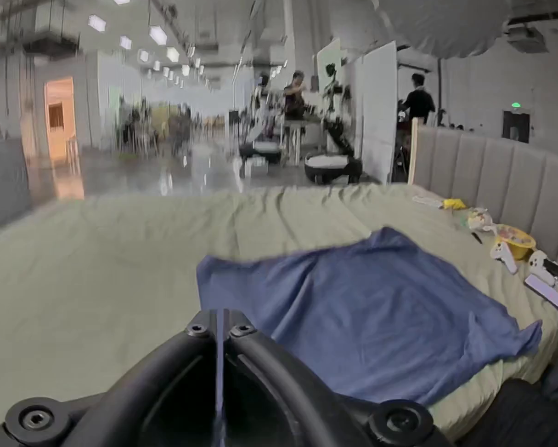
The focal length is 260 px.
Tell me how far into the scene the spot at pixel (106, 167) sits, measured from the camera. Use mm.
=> 4159 mm
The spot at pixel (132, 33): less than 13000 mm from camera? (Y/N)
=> Y
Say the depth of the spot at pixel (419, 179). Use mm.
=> 1392 mm
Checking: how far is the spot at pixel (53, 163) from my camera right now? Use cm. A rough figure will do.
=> 446 cm
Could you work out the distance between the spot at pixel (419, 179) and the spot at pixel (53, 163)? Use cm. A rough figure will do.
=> 689 cm
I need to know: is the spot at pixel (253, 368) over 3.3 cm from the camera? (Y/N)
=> Y
